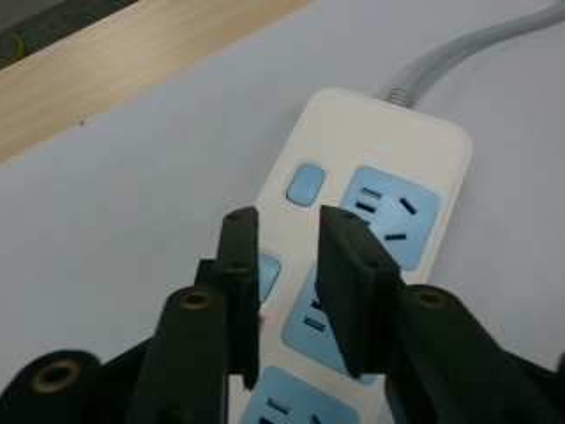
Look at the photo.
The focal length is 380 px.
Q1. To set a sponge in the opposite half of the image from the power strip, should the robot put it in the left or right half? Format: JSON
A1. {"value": "left"}

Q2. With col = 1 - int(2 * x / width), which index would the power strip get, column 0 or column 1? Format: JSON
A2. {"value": "column 0"}

